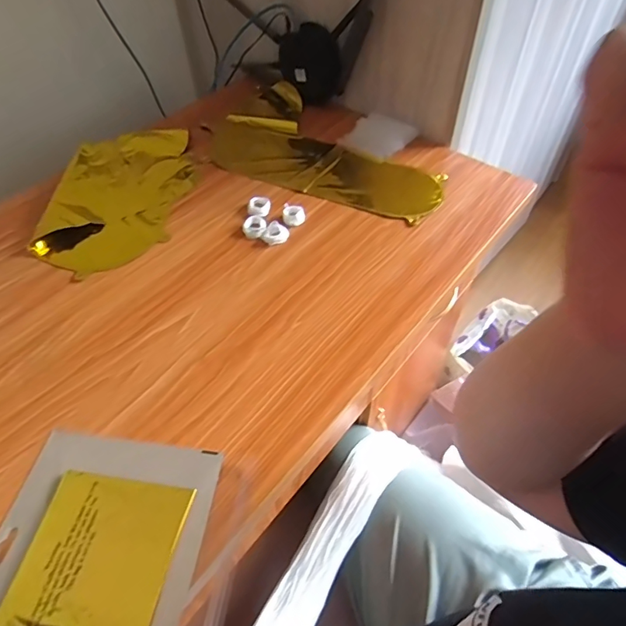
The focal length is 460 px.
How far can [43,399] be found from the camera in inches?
17.15

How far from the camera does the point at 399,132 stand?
676 mm

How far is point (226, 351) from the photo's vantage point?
46.6 centimetres

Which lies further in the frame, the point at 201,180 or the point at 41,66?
the point at 41,66

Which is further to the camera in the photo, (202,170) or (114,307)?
(202,170)

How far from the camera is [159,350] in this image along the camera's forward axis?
0.468 m

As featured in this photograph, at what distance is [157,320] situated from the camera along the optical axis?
0.492 metres

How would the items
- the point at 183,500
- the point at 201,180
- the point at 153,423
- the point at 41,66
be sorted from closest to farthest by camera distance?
the point at 183,500, the point at 153,423, the point at 201,180, the point at 41,66

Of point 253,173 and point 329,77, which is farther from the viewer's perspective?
point 329,77

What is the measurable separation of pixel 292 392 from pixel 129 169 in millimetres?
443

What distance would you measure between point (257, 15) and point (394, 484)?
2.466 ft

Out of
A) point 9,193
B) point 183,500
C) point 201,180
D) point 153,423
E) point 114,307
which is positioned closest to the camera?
point 183,500

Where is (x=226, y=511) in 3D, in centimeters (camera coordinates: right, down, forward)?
(-7.0, 16.1, 37.1)

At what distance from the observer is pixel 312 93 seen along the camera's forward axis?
0.771 metres

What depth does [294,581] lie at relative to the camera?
530 millimetres

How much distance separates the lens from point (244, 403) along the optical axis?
429 mm

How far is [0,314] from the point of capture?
1.640ft

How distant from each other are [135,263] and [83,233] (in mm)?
96

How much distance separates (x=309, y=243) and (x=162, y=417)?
0.265 m

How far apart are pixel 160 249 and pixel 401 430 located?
0.676m

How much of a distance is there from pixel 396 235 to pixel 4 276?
1.546 ft

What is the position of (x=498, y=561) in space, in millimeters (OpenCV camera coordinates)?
(203, 271, 499)

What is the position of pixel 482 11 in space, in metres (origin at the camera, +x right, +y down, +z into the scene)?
(0.207, -0.369, 0.560)
